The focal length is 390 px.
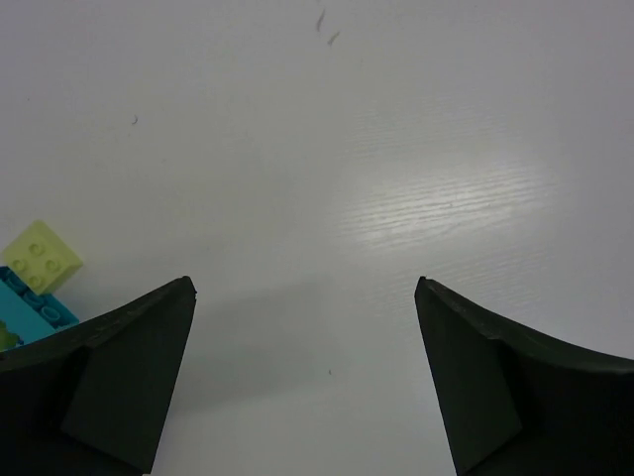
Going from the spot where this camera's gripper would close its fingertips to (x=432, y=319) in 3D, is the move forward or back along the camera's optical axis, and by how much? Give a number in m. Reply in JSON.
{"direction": "back", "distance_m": 0.021}

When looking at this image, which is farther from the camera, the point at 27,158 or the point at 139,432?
the point at 27,158

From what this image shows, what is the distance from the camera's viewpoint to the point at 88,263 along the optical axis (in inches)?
11.50

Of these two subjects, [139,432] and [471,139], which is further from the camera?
[471,139]

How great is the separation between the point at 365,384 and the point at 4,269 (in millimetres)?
277

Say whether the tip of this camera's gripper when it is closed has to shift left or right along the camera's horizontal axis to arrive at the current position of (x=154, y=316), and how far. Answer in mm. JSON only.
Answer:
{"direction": "left", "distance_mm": 43}

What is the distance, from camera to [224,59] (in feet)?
0.982

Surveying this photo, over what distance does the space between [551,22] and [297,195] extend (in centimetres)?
25.0

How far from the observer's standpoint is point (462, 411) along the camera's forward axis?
10.2cm

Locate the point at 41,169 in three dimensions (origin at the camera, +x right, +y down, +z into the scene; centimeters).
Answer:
(-21.2, -5.3, 29.1)

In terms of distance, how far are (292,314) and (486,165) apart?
193 mm

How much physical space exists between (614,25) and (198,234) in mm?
375

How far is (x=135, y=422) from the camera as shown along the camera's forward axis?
103mm

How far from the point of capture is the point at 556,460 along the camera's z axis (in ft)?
0.218

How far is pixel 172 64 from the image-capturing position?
0.975 feet

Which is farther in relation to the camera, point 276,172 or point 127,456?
point 276,172

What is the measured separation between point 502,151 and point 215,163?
0.227 meters

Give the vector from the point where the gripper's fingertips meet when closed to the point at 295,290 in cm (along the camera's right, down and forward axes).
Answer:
(-1.3, 2.1, 15.0)

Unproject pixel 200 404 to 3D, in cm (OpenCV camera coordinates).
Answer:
(-9.2, 12.6, 29.4)

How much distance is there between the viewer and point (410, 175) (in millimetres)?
304

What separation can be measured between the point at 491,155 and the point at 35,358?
31.5 centimetres

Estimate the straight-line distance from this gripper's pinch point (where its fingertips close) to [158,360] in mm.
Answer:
56

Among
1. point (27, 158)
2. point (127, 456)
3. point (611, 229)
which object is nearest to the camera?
point (127, 456)

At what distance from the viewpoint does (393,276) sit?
0.302 metres

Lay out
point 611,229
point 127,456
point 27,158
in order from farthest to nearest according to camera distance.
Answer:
point 611,229 → point 27,158 → point 127,456

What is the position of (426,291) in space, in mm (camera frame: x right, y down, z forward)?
(37, 18, 136)

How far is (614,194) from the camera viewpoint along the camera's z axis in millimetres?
312
